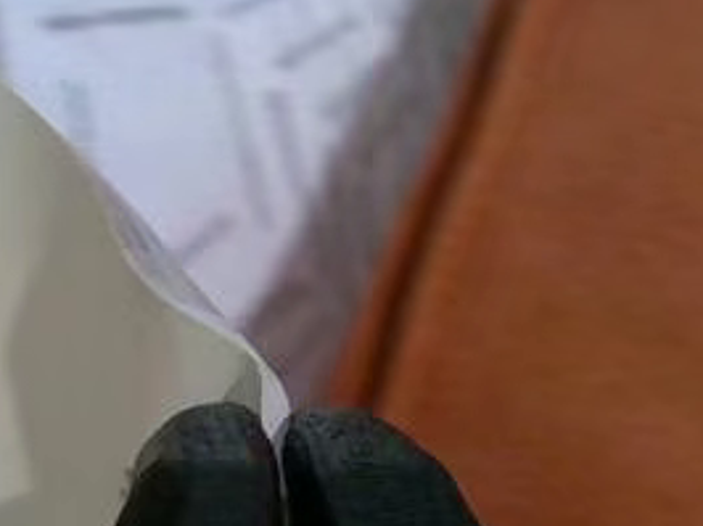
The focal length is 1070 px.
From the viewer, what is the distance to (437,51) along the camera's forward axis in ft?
0.901

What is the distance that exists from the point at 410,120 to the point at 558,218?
89mm

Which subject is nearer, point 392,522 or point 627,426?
point 392,522

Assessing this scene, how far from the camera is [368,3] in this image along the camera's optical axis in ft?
0.863

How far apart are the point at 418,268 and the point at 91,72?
0.078m

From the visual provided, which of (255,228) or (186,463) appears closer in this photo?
(186,463)

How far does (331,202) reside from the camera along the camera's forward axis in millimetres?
243

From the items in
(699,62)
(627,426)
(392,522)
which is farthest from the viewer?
(699,62)

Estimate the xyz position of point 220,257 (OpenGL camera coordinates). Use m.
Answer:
(-0.027, 0.001, -0.221)

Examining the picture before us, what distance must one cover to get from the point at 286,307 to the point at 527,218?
2.60 inches

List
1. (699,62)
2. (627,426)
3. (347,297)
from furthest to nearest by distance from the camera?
1. (347,297)
2. (699,62)
3. (627,426)

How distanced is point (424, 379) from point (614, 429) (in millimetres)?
28

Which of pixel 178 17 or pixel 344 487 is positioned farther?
pixel 178 17

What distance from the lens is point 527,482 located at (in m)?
0.156

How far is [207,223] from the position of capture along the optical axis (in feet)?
0.724

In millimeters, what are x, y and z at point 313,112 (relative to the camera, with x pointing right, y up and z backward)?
(-9, 33, -245)

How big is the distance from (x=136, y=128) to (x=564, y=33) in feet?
0.270

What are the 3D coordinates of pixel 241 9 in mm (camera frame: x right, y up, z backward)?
(-24, 55, -238)

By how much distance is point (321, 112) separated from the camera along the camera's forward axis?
0.247 meters

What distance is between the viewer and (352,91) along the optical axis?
254mm

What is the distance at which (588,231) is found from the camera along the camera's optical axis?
180 mm

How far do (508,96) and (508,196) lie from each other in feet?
0.078

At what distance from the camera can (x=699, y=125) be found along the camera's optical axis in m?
0.194
